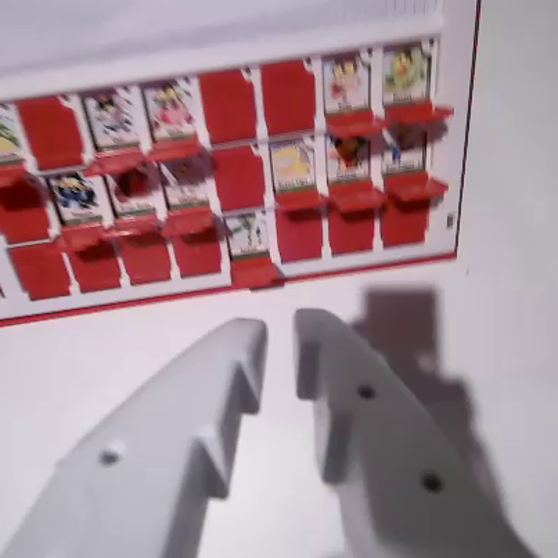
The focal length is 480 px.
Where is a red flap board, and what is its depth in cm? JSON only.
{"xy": [227, 93], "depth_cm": 24.4}
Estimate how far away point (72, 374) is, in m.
0.30
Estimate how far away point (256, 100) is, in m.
0.25
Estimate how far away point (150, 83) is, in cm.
24.3
